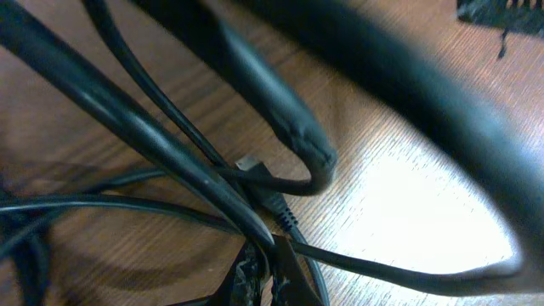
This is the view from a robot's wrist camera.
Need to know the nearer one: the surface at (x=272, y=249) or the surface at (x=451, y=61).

surface at (x=272, y=249)

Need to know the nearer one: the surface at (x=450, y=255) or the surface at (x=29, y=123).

surface at (x=29, y=123)

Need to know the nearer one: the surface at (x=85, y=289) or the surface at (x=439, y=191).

surface at (x=85, y=289)

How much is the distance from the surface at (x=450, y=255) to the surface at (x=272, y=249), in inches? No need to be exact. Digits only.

6

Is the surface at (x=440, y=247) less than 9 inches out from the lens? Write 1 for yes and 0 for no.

1

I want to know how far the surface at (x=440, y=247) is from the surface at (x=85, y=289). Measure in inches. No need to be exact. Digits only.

8

